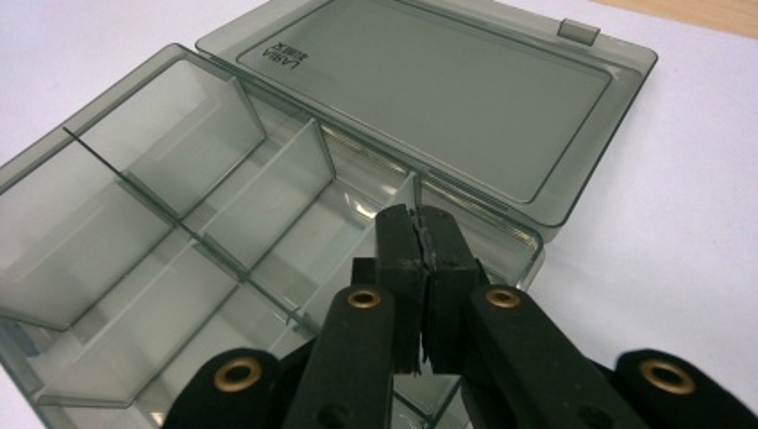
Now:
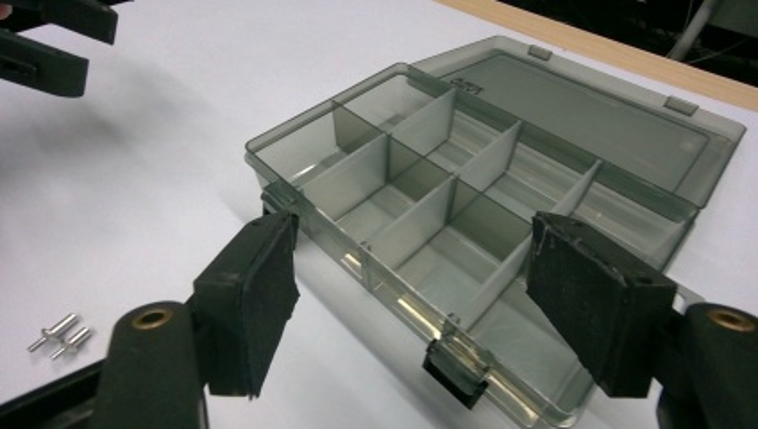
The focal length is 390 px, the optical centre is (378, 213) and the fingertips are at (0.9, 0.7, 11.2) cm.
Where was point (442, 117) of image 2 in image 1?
[240, 113]
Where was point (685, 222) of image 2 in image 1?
[532, 253]
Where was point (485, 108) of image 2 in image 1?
[277, 100]
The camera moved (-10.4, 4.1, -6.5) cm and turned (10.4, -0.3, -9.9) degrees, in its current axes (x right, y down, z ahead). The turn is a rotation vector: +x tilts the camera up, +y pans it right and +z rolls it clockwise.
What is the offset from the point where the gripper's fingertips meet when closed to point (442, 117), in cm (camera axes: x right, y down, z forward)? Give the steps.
In image 1: (240, 113)
Lens distortion: small
Corrected for the turn = (240, 113) rotated by (-10.4, 0.3, 9.9) degrees = (260, 165)
Shift in x = 260 − 442 = -182 px
Pixels from centre = 260 − 378 = -118 px
Depth = (focal length × move right − pixels from centre × move ahead) ÷ shift = (390 × (-10.4) − (-118) × (-6.5)) ÷ (-182) = (-4056 − 767) ÷ (-182) = -4823 ÷ (-182) = 26.5 cm
Right of the camera = (x − centre x) × depth ÷ focal length = (442 − 378) × 26.5 ÷ 390 = 4.3 cm
Down from the camera = (y − centre y) × depth ÷ focal length = (117 − 213) × 26.5 ÷ 390 = -6.5 cm
Offset = (right, down, depth) − fingertips = (4.3, -6.5, 26.5) − (0.9, 0.7, 11.2) = (3.4, -7.2, 15.3) cm
Is that point where the fingertips would close? no
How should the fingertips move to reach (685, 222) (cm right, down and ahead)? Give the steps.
In image 1: (532, 253)
Lens distortion: small
Corrected for the turn = (532, 253) rotated by (-10.4, 0.3, 9.9) degrees = (525, 354)
Shift in x = 525 − 685 = -160 px
Pixels from centre = 525 − 378 = 147 px
Depth = (focal length × move right − pixels from centre × move ahead) ÷ shift = (390 × (-10.4) − 147 × (-6.5)) ÷ (-160) = (-4056 − (-955.5)) ÷ (-160) = -3100.5 ÷ (-160) = 19.4 cm
Right of the camera ≈ 15.5 cm
Down from the camera ≈ 0.5 cm
Offset = (right, down, depth) − fingertips = (15.5, 0.5, 19.4) − (0.9, 0.7, 11.2) = (14.6, -0.2, 8.2) cm
Is that point where the fingertips would close? no
